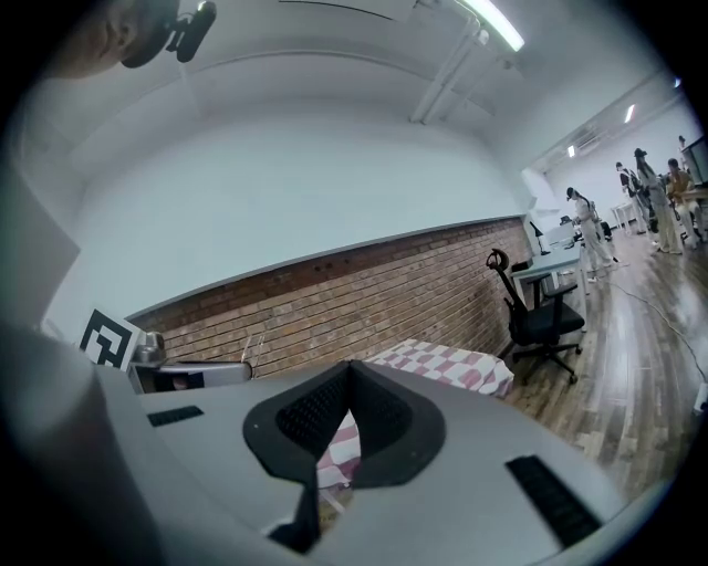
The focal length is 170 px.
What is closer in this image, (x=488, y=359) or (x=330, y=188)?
(x=488, y=359)

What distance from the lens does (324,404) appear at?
0.256 ft

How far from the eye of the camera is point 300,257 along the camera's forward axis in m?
0.852

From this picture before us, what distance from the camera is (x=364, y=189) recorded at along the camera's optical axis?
40.81 inches

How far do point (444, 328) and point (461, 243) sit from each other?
0.806 m

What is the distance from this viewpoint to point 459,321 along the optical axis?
1.196 metres

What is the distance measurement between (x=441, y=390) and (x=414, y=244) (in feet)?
4.140

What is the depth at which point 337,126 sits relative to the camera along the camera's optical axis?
1111mm

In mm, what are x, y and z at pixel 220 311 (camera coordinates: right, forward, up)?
(-769, 802, -176)

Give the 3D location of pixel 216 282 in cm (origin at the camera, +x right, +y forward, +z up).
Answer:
(-71.3, 71.8, -1.0)

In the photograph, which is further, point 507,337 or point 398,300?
point 507,337

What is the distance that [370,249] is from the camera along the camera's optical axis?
1.111 meters

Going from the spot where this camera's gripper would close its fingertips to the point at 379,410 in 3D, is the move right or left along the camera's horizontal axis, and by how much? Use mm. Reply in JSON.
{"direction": "right", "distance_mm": 20}

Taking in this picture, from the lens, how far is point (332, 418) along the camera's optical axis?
0.082 meters

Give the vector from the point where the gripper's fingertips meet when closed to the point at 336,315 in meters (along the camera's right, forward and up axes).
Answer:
(-0.099, 0.865, -0.155)

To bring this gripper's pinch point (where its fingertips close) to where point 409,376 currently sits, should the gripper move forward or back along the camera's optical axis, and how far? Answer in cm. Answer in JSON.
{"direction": "back", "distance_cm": 2.1}

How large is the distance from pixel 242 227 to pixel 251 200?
17.6cm

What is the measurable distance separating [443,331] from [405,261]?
59.5cm

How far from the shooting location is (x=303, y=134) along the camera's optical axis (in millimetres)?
1005

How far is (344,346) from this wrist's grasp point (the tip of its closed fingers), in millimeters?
906

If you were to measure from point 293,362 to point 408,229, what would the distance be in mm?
1087

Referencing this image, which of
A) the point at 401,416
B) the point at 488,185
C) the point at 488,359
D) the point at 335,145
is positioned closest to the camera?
the point at 401,416

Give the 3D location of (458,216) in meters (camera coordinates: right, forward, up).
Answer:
(0.886, 1.245, 0.551)

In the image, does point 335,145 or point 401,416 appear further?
point 335,145

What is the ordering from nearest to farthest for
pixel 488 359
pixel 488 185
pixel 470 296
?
pixel 488 359, pixel 470 296, pixel 488 185

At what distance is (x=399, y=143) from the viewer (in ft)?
4.124

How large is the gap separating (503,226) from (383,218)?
1.924 meters
